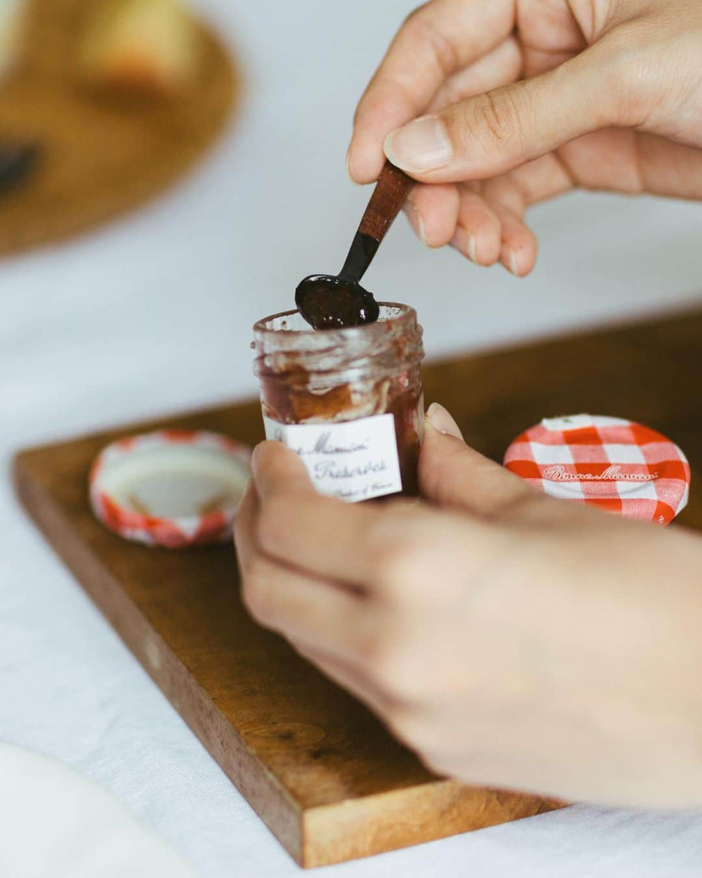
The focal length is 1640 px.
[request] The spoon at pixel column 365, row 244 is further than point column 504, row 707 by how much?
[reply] 10.6 centimeters
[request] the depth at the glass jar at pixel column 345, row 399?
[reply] 37.4 centimeters
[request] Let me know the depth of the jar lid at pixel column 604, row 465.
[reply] 44.3 centimeters
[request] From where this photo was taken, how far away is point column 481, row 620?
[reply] 31.5 centimeters
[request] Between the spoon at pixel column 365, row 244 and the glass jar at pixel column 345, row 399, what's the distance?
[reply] 6.6 centimeters
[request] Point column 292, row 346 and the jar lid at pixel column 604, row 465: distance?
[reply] 11.2 centimeters
